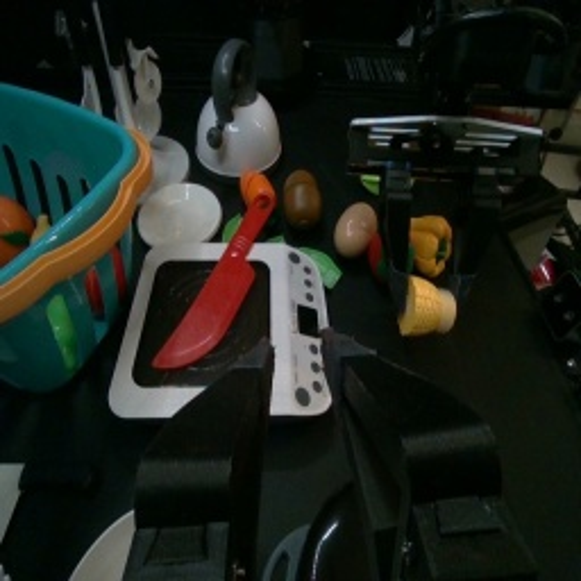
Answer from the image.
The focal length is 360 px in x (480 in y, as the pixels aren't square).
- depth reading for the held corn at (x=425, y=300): 31.1 cm.
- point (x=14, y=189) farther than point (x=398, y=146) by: 12.9 cm.
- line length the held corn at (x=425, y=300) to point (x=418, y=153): 10.2 cm.
